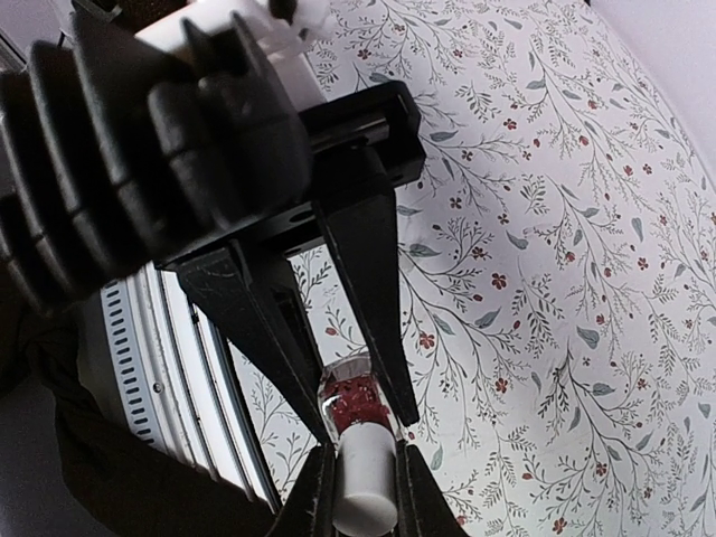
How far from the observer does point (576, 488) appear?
31.2 cm

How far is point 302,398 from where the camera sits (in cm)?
11.2

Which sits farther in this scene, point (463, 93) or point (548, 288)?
point (463, 93)

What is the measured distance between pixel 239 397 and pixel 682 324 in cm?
52.0

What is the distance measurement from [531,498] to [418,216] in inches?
12.52

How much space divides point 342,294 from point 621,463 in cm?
36.5

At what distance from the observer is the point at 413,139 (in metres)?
0.12

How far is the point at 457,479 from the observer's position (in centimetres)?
32.0

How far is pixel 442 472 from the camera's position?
12.70 inches

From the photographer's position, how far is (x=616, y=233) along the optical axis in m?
0.38

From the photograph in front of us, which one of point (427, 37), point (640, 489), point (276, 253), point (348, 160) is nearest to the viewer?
point (348, 160)

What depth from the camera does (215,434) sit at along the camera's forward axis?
33.1 centimetres

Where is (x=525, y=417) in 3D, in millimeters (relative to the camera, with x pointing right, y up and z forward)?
(164, -150, 334)

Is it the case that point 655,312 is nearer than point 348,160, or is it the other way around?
point 348,160

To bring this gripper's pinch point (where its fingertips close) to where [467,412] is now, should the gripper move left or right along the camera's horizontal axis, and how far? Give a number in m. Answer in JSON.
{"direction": "right", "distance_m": 0.101}

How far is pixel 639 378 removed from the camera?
1.111ft

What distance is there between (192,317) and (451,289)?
26.1 centimetres

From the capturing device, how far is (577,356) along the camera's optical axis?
34.8 centimetres

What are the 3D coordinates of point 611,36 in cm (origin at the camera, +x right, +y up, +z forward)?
(43.4, 39.7, 47.4)

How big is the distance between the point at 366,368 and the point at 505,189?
13.43 inches

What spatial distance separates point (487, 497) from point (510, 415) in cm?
8.7

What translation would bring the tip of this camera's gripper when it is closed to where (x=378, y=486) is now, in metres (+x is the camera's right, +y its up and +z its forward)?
(0.003, 0.006, -0.021)

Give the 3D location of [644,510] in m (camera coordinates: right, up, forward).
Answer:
(0.337, -0.288, 0.297)

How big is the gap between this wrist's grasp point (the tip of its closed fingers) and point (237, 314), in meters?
0.05

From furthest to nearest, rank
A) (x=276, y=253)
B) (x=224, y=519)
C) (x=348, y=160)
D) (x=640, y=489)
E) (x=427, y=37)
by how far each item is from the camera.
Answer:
(x=427, y=37)
(x=640, y=489)
(x=224, y=519)
(x=276, y=253)
(x=348, y=160)

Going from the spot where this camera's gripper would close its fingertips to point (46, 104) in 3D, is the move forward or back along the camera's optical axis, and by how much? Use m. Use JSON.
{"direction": "back", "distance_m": 0.070}

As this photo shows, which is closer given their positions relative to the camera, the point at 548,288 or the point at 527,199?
the point at 548,288
